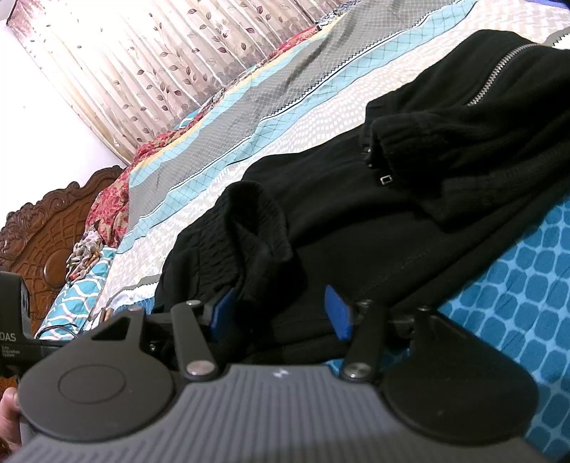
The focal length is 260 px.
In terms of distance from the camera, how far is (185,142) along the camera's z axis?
870 millimetres

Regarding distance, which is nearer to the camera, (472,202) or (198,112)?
(472,202)

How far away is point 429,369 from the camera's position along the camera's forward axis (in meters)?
0.05

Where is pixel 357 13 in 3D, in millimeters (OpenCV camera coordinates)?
(190, -528, 476)

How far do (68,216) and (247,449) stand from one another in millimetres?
1506

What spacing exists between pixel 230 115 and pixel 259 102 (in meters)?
0.13

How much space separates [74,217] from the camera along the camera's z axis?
1.07 metres

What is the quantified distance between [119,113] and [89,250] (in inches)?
39.27

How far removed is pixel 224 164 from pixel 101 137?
1289mm

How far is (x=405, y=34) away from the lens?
1.224 ft

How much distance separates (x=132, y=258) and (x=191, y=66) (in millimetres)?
1077

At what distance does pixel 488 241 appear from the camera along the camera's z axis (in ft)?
0.32

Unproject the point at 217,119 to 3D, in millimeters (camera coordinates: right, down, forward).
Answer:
(-205, -336, 772)

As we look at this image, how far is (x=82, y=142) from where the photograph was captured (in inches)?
49.23

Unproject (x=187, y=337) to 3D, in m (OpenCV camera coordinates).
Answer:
(-0.027, 0.032, 0.068)

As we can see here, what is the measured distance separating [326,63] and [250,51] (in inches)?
35.16

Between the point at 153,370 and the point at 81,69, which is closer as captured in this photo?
the point at 153,370

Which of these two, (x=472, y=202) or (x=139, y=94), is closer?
(x=472, y=202)

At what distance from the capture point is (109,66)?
113.0cm

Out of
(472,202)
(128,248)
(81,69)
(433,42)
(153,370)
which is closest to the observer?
(153,370)

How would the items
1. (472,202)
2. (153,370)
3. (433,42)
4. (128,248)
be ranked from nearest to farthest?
1. (153,370)
2. (472,202)
3. (433,42)
4. (128,248)

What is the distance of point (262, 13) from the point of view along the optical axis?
39.39 inches

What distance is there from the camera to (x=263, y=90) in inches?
24.83
